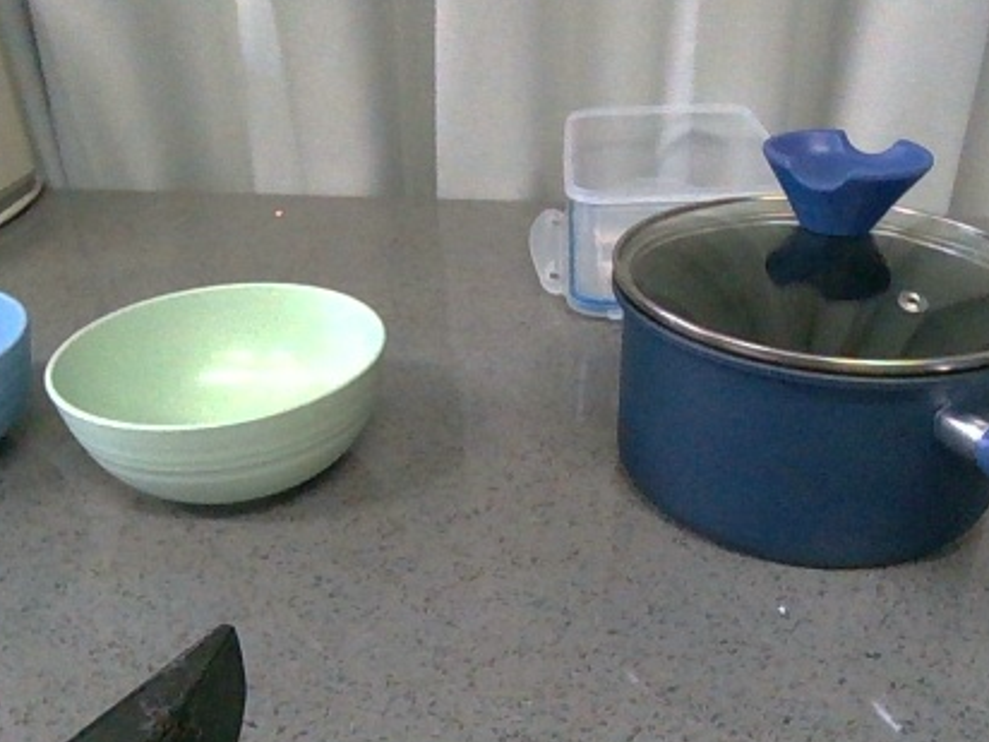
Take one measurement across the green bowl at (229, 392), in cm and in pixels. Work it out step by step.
Actual size ≈ 12.1 cm
Edges: (49, 393), (375, 393)
Size in the image = 375 - 49 = 326 px
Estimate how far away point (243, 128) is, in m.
0.728
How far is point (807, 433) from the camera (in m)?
0.315
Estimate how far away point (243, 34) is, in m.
0.678
